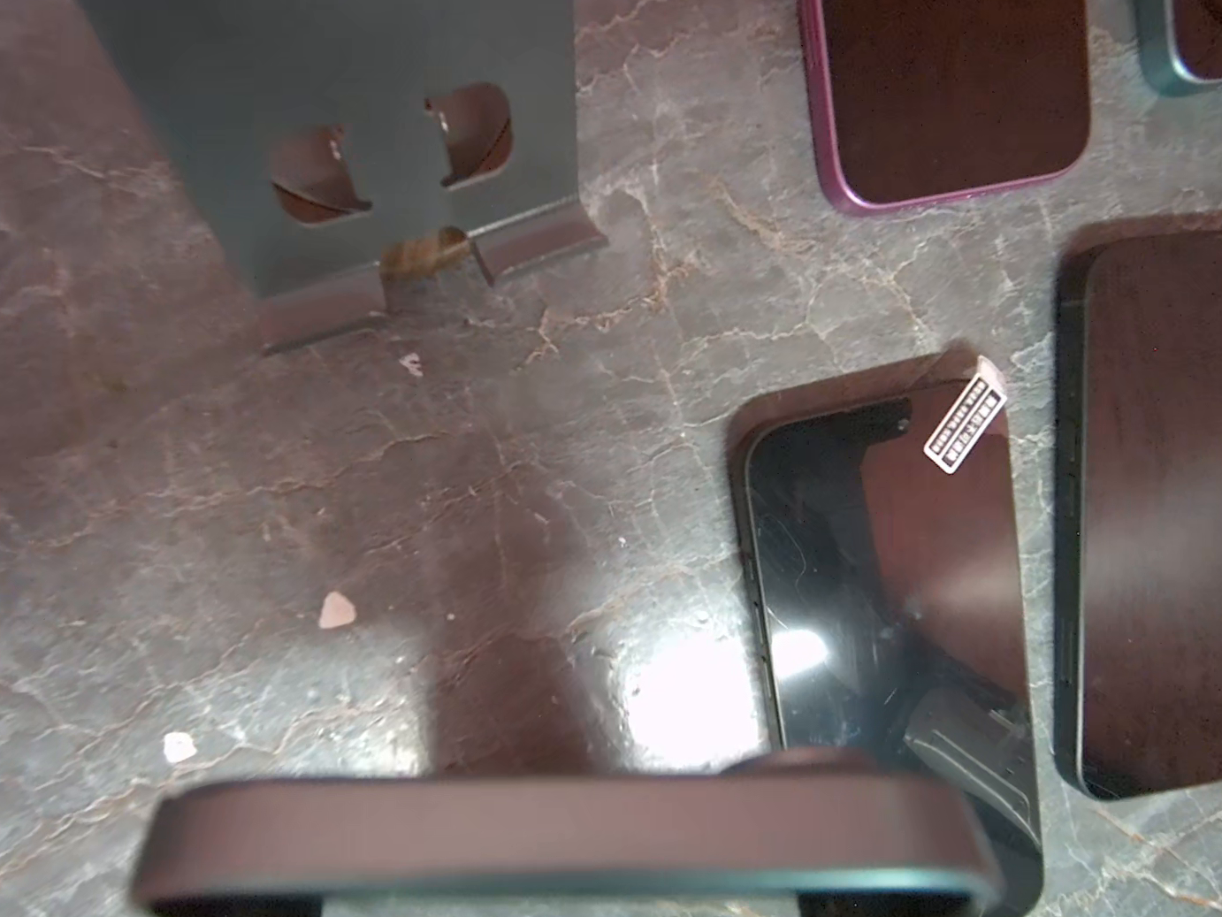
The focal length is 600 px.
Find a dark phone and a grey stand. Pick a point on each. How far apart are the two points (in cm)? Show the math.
Dark phone: pixel (880, 544), depth ≈ 15.5 cm
Grey stand: pixel (355, 91), depth ≈ 9.6 cm
Difference across the image ≈ 13.8 cm
Depth difference = 15.5 − 9.6 = 5.9 cm
Distance = √(difference across the image² + depth difference²) = √(13.8² + 5.9²) = 15.0 cm
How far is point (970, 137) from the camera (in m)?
0.149
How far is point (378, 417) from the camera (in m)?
0.144
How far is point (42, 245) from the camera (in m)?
0.132
